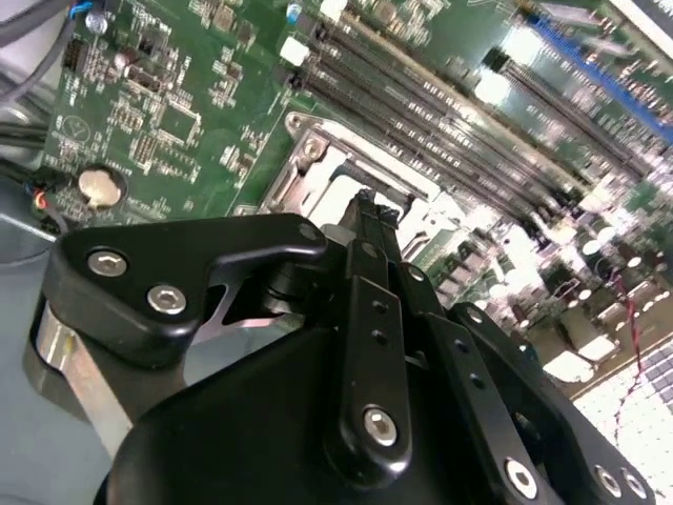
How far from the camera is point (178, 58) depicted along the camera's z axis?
174mm

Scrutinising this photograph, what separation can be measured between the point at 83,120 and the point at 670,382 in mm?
332

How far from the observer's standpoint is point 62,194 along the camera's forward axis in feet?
0.695

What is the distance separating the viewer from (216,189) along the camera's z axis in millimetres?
208

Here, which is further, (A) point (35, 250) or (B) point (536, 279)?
(B) point (536, 279)

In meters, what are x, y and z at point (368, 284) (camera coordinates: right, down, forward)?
(0.008, 0.008, 0.099)

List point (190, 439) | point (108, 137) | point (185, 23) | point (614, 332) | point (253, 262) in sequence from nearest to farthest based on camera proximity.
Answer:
point (190, 439)
point (253, 262)
point (185, 23)
point (108, 137)
point (614, 332)

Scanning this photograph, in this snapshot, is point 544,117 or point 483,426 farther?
point 544,117

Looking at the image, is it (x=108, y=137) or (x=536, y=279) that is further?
(x=536, y=279)

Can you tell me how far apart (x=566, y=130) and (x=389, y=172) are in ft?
0.264

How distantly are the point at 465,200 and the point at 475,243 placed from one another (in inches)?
1.03

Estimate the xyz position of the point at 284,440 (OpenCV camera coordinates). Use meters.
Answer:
(-0.007, 0.028, 0.062)

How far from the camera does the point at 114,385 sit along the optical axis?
66 millimetres

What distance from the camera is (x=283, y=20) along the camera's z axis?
0.165 meters

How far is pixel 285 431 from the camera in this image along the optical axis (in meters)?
0.063

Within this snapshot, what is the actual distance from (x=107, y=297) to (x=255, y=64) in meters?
0.137

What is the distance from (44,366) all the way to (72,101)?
15.2 cm

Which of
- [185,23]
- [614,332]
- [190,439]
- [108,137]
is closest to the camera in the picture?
[190,439]

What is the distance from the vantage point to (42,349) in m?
0.077

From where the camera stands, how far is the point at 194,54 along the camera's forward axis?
173mm

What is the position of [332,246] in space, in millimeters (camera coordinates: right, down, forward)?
(-1, -1, 120)

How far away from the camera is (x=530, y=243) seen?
22.1cm

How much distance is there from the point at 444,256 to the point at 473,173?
0.050 meters
